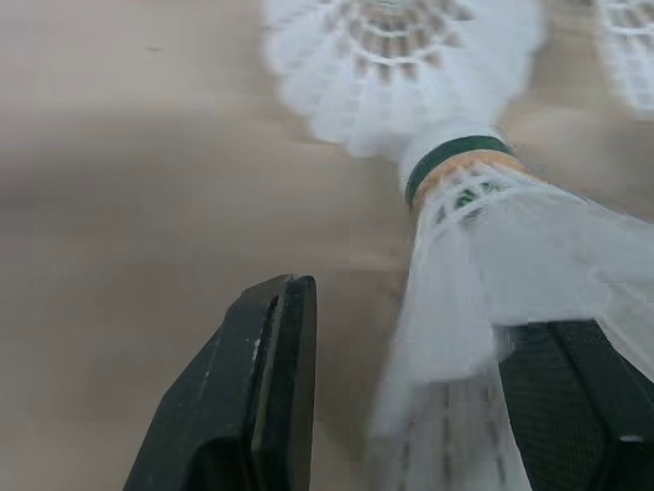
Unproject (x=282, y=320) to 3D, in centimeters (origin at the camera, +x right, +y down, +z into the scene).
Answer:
(-0.7, 1.2, 7.8)

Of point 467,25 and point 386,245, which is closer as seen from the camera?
point 386,245

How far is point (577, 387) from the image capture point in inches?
2.39

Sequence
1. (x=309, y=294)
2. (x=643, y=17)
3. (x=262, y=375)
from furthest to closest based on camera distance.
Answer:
1. (x=643, y=17)
2. (x=309, y=294)
3. (x=262, y=375)

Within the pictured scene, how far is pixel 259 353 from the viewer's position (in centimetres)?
6.8

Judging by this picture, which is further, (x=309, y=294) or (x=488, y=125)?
(x=488, y=125)

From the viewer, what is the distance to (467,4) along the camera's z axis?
152 mm

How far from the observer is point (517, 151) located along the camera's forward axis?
0.420 ft

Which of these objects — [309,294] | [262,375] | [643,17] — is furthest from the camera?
[643,17]

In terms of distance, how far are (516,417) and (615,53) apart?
0.367 feet

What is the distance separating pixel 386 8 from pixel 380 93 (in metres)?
0.03

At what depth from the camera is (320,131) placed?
14.3cm

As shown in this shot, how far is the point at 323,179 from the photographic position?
0.13 m

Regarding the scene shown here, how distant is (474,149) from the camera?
12.1cm

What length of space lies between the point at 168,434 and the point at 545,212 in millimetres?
83

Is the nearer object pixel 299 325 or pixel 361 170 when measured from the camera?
pixel 299 325

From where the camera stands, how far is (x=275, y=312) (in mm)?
81

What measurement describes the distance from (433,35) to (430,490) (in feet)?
0.43

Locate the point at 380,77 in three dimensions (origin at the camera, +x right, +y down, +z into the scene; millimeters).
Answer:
(17, -52, 149)

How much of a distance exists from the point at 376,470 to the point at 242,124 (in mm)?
102

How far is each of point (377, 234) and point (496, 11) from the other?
0.09 meters

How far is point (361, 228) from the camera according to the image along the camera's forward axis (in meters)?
0.12

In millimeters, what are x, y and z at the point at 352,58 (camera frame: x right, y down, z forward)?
(8, -59, 153)
